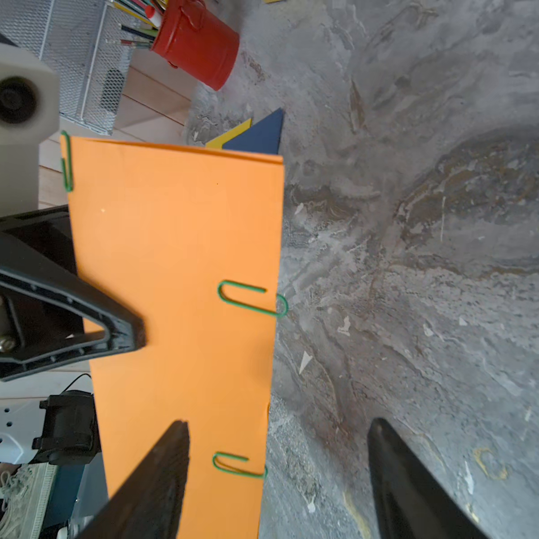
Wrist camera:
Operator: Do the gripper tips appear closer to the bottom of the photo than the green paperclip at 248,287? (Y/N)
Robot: Y.
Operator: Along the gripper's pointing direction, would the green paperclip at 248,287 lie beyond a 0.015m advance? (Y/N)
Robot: Y
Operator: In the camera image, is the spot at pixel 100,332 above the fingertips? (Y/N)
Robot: Y.
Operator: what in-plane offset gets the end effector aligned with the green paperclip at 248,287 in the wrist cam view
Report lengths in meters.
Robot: About 0.013m to the left and 0.030m up.
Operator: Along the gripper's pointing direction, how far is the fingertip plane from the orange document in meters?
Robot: Approximately 0.045m.
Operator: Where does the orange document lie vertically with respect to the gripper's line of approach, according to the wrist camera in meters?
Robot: I'd say 0.054m up.
